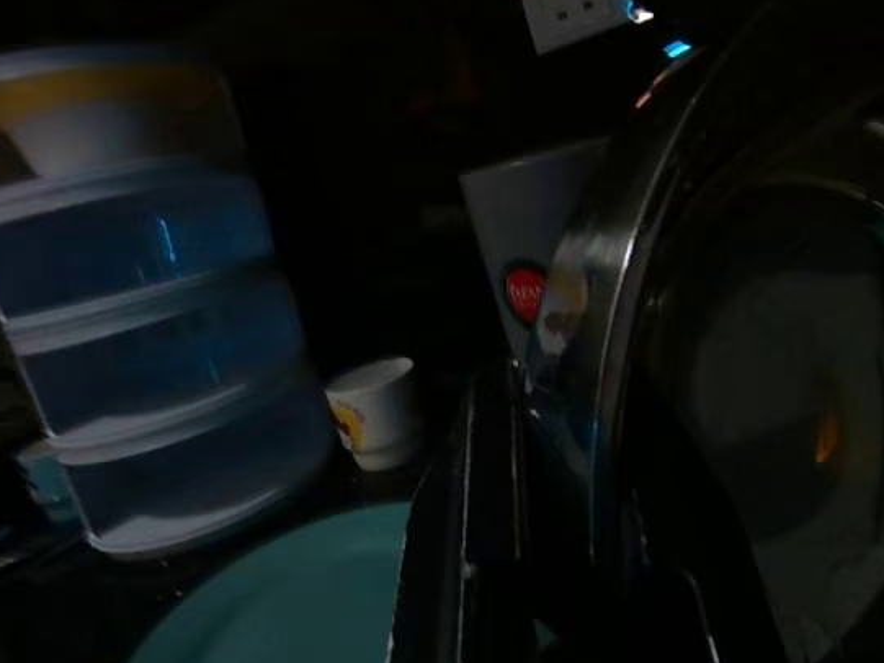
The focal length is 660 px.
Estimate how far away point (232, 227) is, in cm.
57.7
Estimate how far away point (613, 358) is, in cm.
7.0
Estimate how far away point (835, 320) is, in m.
0.15
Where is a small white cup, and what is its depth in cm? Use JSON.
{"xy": [371, 397], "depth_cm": 60.2}
